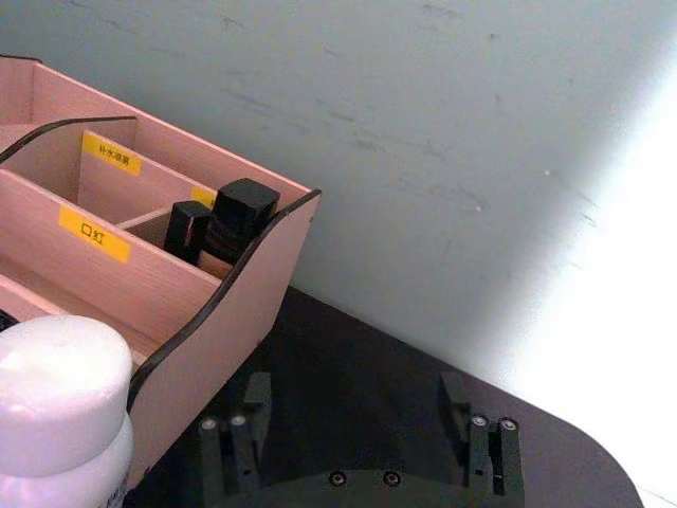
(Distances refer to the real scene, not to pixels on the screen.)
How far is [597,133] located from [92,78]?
1.620ft

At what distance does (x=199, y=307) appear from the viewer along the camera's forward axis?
0.766 ft

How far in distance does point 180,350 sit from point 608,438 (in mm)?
442

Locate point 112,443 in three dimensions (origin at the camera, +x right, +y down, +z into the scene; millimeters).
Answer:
(-65, 55, 120)

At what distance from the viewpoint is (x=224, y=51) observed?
1.289ft

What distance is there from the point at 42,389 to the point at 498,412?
37.9cm

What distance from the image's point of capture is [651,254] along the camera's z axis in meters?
0.352

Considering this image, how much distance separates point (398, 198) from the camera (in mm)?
396

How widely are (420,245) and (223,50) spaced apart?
26.4 centimetres

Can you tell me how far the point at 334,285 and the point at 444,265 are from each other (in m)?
0.118

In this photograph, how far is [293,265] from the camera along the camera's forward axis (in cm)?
33.7

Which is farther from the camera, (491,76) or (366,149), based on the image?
(366,149)

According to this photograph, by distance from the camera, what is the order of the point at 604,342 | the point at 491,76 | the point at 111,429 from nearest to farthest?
1. the point at 111,429
2. the point at 491,76
3. the point at 604,342

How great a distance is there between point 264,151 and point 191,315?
22.7 centimetres

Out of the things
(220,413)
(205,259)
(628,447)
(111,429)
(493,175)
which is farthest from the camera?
(628,447)

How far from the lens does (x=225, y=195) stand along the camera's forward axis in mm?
228

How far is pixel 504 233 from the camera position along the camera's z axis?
38.0 cm

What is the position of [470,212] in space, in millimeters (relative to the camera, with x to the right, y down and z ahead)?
(123, -39, 382)

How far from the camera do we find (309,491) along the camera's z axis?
0.332 feet

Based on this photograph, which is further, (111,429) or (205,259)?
(205,259)

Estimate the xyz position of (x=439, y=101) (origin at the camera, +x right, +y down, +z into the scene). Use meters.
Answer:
(0.089, -0.132, 0.356)

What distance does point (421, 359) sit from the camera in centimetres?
41.3

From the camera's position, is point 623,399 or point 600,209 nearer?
point 600,209
